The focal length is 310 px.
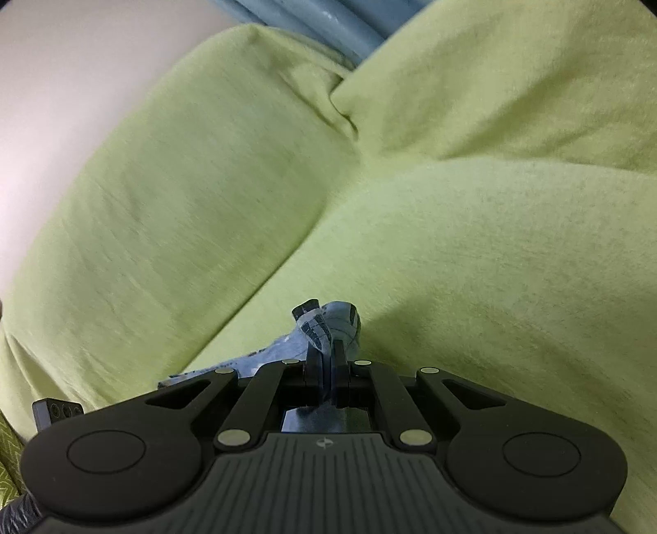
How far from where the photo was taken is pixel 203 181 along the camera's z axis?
1.389 feet

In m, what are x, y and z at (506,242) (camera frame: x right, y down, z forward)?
(0.124, -0.028, 0.189)

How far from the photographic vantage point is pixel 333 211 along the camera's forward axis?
1.605ft

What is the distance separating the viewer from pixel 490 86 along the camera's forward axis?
203 mm

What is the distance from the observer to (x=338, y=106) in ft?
1.46

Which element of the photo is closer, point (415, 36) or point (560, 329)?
point (560, 329)

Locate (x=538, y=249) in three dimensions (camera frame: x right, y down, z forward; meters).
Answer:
(0.135, -0.021, 0.164)

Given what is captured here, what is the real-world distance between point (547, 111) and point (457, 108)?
113mm

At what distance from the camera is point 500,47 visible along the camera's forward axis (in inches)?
6.10

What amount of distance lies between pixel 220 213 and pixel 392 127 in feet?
0.94

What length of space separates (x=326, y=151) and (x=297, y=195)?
0.286 ft

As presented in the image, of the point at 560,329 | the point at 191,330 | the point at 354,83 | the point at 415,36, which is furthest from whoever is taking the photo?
the point at 191,330

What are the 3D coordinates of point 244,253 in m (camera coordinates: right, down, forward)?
(-0.135, -0.046, 0.471)

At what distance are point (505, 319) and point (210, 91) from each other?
503 millimetres

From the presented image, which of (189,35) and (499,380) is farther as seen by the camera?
(189,35)

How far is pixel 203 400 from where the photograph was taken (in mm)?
69

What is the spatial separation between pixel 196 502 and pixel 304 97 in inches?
21.52

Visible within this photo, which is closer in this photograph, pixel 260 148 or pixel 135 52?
pixel 260 148

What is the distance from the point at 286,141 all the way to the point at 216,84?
15.9 centimetres

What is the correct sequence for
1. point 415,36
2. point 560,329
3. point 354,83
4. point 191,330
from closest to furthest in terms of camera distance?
1. point 560,329
2. point 415,36
3. point 354,83
4. point 191,330

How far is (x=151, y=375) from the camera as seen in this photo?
19.08 inches

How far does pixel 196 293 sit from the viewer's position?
1.528 ft

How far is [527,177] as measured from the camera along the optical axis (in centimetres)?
22.5
